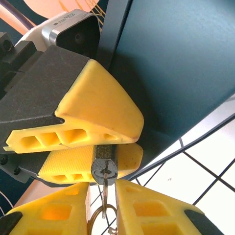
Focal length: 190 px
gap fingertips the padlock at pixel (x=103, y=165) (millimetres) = 13
